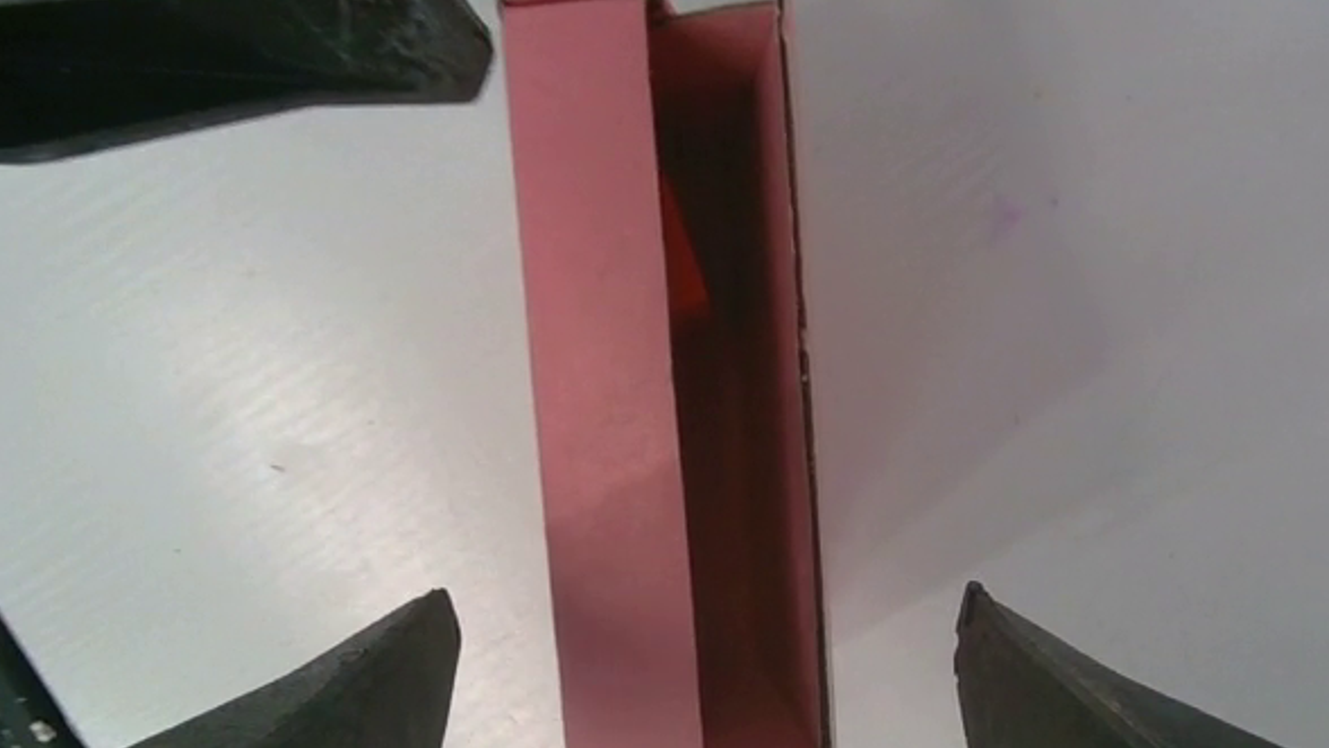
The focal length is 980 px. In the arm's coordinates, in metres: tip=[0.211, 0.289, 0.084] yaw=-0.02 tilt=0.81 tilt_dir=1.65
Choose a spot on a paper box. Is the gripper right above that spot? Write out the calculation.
Paper box: pixel (647, 98)
Spot straight below the gripper: (702, 614)
Error right in the picture ~ -0.009 m
Error up in the picture ~ 0.077 m
Picture right, in the arm's axes = (cos(yaw), sin(yaw)) = (cos(-0.02), sin(-0.02)) = (1.000, -0.020)
Picture up, in the arm's axes = (-sin(yaw), cos(yaw)) = (0.020, 1.000)
Move = error right * picture right + error up * picture up = -0.009 * (1.000, -0.020) + 0.077 * (0.020, 1.000) = (-0.007, 0.077) m
New position = tip + move = (0.211, 0.289) + (-0.007, 0.077) = (0.204, 0.366) m
Distance to move = sqrt((-0.007)**2 + 0.077**2) = 0.077 m
Lined up (within 0.02 m)? 0.077 >= 0.02, so no
